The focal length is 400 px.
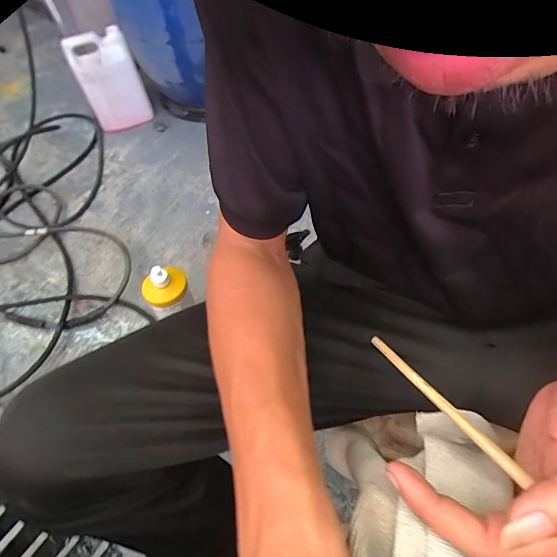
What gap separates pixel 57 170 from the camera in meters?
1.281

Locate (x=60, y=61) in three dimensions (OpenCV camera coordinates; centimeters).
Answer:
(-83.3, -82.9, 153.2)

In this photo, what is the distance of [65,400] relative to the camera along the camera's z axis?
0.318 metres

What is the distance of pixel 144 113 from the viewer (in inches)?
52.07

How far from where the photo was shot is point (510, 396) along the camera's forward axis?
0.353m

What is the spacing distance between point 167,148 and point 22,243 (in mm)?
498

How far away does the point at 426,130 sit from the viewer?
0.257 metres

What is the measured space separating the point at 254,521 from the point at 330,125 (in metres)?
0.241

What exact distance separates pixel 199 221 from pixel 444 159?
0.893 metres

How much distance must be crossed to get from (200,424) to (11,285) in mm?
940

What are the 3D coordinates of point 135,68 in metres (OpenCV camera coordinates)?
(-0.449, -0.660, 1.262)

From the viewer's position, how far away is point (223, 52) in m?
0.247

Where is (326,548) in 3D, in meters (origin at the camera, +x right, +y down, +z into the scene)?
(0.022, 0.122, 0.180)

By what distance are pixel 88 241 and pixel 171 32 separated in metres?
0.584

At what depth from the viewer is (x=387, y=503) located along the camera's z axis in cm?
21.0

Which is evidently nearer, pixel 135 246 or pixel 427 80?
pixel 427 80

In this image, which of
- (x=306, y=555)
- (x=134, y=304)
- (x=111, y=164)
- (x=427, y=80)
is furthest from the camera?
(x=111, y=164)

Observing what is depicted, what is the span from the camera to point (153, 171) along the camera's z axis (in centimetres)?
121.4

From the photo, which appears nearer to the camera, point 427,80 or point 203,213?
point 427,80

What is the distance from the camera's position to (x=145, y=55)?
113.8cm

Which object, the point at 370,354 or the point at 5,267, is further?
the point at 5,267

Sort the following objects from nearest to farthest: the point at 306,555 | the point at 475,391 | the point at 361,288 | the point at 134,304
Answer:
1. the point at 306,555
2. the point at 475,391
3. the point at 361,288
4. the point at 134,304

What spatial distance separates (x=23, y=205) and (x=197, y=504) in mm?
1103
